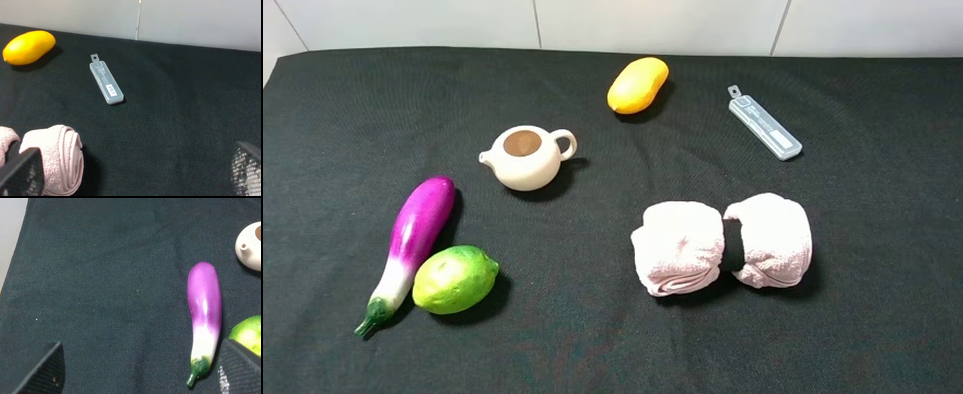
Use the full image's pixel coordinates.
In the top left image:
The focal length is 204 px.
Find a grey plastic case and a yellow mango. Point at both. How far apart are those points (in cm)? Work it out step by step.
Grey plastic case: pixel (106, 83), depth ≈ 47.7 cm
Yellow mango: pixel (28, 47), depth ≈ 48.1 cm
Gap in the image plane ≈ 20.0 cm
Depth gap = 48.1 - 47.7 = 0.4 cm
Total distance = √(gap in the image plane² + depth gap²) = √(20.0² + 0.4²) = 20.0 cm
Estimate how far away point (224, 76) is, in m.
0.534
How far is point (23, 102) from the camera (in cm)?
43.6
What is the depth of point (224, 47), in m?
0.620
